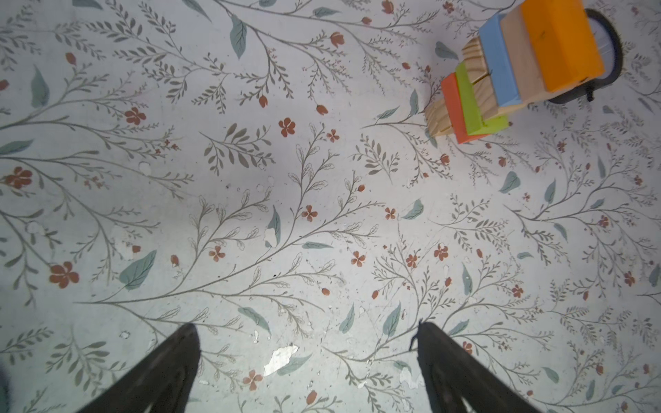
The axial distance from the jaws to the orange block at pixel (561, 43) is 10.1 centimetres.
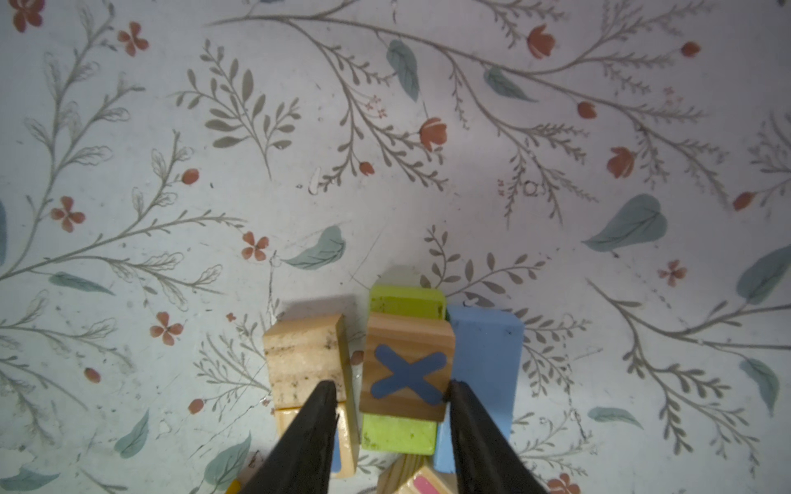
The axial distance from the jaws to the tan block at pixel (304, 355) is 1.8 centimetres.
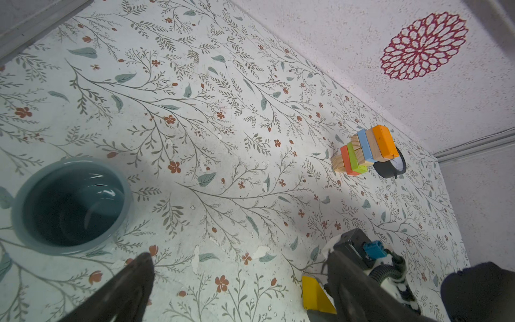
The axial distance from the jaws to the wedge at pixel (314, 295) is 9.1 centimetres.
